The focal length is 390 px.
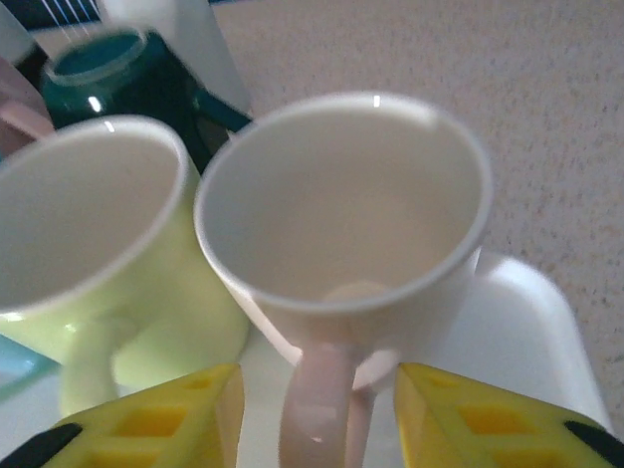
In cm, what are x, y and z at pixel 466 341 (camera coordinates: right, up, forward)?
(7.0, -4.8, 17.4)

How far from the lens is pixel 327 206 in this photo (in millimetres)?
156

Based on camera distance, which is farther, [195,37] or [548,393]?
[195,37]

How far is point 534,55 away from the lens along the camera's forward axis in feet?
1.008

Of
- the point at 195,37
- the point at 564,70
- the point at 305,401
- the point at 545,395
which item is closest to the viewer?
the point at 305,401

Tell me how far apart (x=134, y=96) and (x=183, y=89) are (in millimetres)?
24

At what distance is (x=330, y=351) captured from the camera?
9.3cm

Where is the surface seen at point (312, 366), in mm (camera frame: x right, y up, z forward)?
(0, -31, 91)

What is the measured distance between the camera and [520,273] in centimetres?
18.1

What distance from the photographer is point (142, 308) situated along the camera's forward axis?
0.370 feet

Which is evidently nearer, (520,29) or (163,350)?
(163,350)

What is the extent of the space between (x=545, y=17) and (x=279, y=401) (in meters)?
0.383

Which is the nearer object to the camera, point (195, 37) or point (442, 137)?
point (442, 137)

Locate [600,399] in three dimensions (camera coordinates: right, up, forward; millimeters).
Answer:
(108, -62, 143)

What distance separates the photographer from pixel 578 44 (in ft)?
1.005

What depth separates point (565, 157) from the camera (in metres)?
0.235

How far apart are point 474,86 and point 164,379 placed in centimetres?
28.9

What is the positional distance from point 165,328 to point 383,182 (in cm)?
9.0

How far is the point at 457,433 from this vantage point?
0.060 metres

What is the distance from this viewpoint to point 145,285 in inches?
4.33

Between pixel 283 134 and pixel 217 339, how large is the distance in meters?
0.083

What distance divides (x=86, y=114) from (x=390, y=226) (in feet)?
0.445

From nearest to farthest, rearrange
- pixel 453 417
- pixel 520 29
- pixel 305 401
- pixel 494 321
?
pixel 453 417 → pixel 305 401 → pixel 494 321 → pixel 520 29
